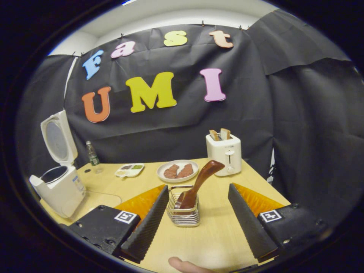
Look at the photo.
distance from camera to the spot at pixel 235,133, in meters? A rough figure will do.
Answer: around 0.83 m
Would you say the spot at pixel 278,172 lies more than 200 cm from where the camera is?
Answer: no
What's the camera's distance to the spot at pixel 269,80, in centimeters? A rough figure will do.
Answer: around 68 cm
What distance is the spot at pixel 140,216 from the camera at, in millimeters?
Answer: around 74 mm
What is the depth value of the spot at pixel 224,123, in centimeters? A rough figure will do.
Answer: around 82 cm
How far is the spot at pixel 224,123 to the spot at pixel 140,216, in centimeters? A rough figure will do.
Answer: around 84 cm
